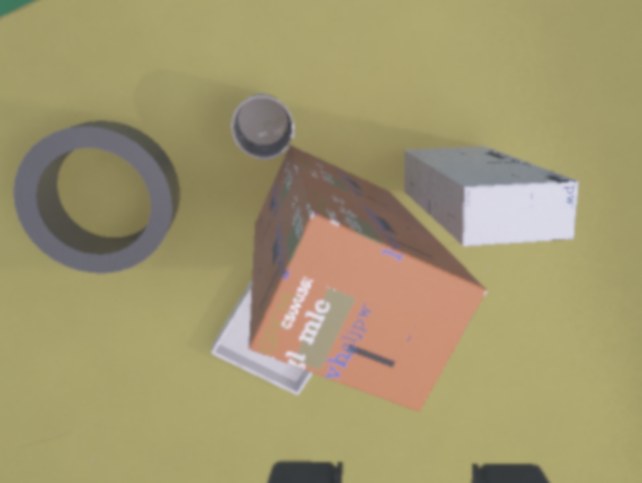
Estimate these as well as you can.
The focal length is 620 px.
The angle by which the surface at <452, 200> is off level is 90 degrees.
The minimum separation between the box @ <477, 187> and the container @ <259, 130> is 9.4 cm.
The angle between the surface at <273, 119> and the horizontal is 0 degrees.
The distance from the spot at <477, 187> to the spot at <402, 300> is 10.4 cm.
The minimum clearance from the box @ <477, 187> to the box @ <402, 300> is 1.2 cm.
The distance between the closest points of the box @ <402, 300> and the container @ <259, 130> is 0.7 cm.
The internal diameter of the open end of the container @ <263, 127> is 4.0 cm.
